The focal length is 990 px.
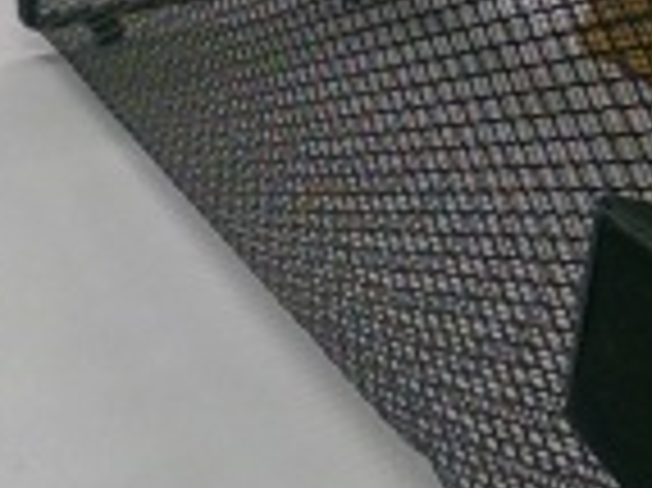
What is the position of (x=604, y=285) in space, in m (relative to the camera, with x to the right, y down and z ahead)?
(0.029, 0.004, 0.109)

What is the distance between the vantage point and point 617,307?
4.17 inches

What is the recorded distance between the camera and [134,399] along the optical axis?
0.213m

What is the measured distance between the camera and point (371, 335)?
23.7 cm

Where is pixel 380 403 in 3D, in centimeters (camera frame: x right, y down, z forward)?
(1.1, 3.5, 22.1)

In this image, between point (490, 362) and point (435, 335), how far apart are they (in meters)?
0.014

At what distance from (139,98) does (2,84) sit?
0.165ft

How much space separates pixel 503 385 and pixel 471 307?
0.026 meters

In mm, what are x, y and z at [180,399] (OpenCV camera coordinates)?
(-33, 34, 216)

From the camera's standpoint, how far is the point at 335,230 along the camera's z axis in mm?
267

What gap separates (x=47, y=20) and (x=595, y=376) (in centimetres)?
26.4

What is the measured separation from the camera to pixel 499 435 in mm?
217

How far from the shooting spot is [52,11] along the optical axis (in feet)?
1.074

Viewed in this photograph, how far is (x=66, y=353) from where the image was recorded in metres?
0.222

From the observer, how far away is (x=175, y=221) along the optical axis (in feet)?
0.885

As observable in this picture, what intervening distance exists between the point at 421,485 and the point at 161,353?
2.59 inches

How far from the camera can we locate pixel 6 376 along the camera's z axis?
0.698ft
